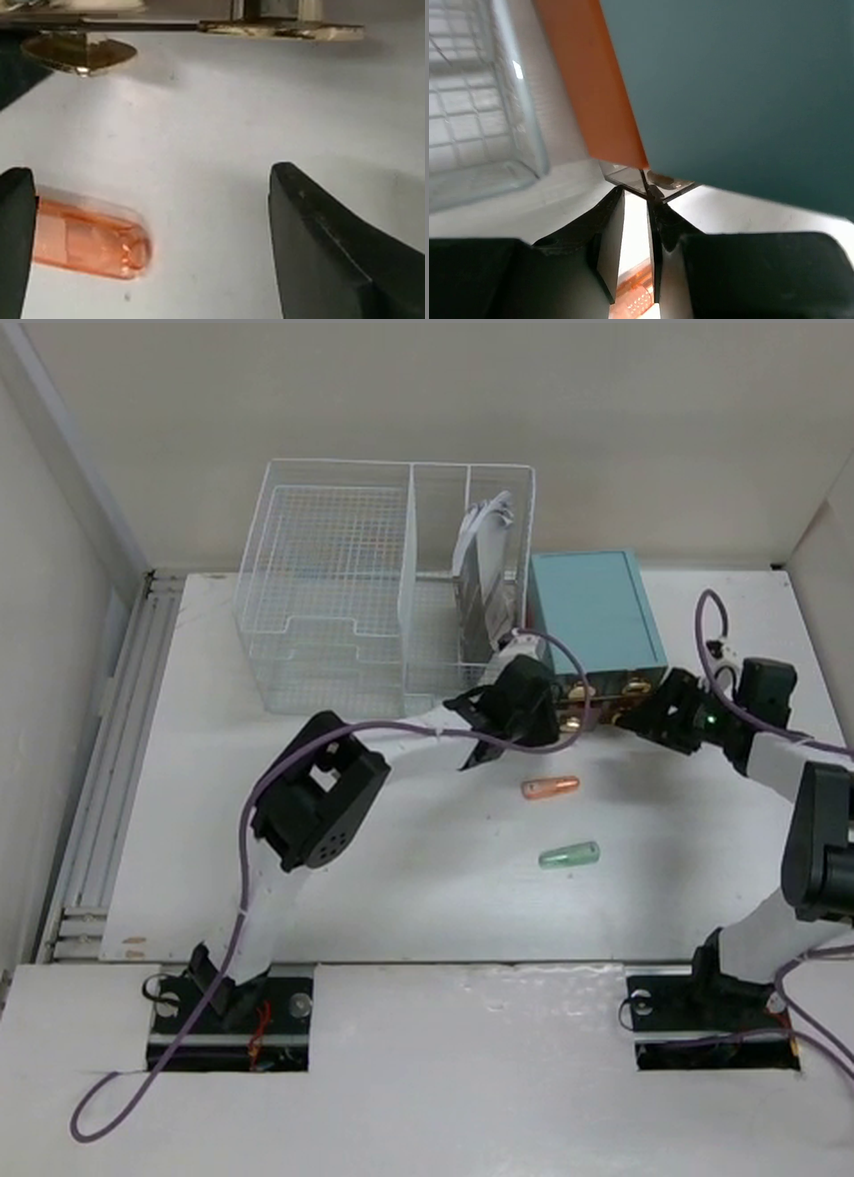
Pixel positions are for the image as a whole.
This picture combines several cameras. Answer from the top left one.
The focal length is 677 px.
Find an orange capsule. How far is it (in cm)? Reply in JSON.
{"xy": [91, 241], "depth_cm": 26.3}
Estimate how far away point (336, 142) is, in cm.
19.7
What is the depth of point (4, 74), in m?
0.229
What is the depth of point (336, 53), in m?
0.196
